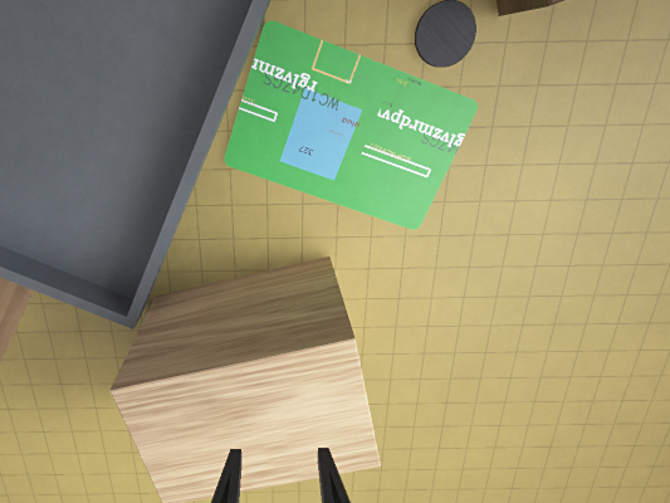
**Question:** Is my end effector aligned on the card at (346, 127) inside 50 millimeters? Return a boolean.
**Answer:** false

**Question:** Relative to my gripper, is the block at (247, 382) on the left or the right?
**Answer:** left

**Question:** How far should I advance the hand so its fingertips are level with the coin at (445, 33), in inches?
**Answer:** 3.5 inches

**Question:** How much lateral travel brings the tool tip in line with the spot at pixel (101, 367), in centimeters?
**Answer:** left by 8.5 centimeters

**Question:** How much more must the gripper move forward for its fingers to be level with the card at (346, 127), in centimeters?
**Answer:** 9.0 centimeters

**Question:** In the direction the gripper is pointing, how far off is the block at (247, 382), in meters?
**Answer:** 0.019 meters

